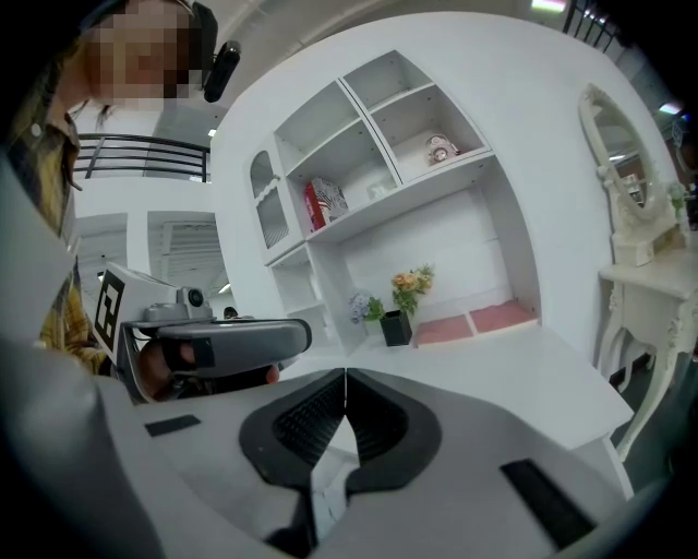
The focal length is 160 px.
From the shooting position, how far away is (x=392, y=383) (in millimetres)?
84

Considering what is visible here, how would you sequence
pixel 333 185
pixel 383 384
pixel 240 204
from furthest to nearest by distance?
1. pixel 240 204
2. pixel 333 185
3. pixel 383 384

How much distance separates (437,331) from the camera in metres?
0.554

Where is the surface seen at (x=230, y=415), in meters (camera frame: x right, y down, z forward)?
(-0.046, 0.051, 0.045)

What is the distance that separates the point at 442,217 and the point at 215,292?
19.158 feet

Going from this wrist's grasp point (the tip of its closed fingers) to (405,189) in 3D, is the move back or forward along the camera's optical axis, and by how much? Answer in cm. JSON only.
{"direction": "forward", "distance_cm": 32.7}

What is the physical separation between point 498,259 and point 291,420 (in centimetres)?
77.9

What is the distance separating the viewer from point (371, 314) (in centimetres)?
55.3

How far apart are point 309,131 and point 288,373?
46.68 inches

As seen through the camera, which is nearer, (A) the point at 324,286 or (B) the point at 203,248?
(A) the point at 324,286

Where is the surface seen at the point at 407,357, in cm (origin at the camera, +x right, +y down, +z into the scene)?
(18.7, 23.6, 49.0)

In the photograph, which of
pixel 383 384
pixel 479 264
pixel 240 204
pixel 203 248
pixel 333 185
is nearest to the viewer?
pixel 383 384

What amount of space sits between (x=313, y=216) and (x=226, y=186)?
141.9 cm

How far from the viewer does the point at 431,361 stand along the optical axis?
0.420m

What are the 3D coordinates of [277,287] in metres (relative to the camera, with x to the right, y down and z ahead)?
(-0.343, 0.017, 0.755)

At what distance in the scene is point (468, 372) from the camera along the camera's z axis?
1.031ft

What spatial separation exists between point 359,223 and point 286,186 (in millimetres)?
346

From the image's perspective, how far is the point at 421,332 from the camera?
0.597 metres

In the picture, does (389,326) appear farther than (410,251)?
No

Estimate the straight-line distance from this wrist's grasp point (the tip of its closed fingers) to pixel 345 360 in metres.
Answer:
0.563

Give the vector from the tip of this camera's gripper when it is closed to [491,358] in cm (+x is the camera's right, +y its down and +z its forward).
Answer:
(36.2, 13.3, 21.0)

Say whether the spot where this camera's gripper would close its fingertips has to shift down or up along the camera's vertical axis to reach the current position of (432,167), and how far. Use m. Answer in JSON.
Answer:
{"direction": "up", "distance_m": 0.378}

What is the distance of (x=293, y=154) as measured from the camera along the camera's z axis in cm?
69.7

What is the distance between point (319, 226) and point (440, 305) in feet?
1.998

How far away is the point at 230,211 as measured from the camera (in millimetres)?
1285

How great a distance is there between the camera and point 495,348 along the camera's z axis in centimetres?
33.9

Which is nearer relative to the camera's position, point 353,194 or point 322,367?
point 322,367
